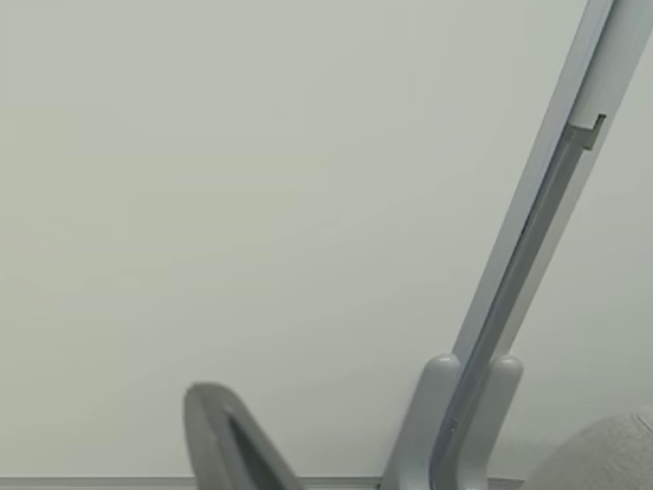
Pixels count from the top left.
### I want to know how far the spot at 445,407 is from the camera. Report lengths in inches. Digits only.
36.8

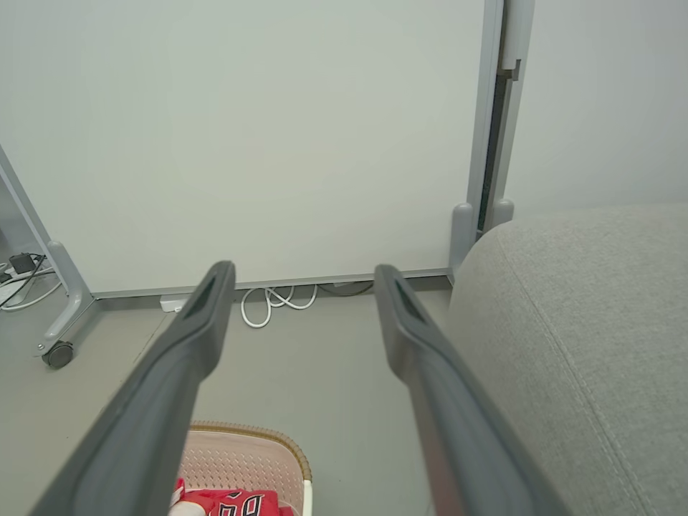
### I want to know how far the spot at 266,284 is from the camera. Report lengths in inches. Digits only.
33.8

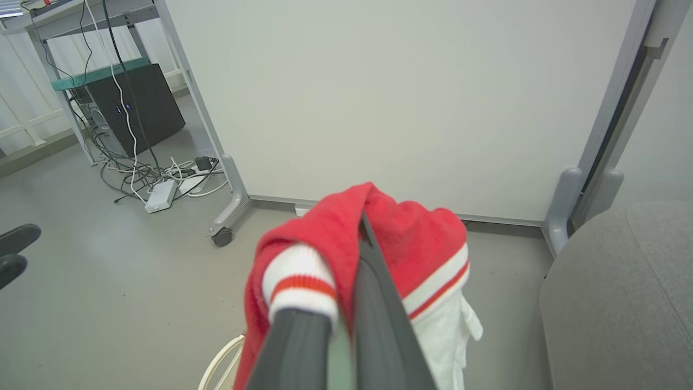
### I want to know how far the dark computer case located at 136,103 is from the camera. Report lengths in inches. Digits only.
63.2

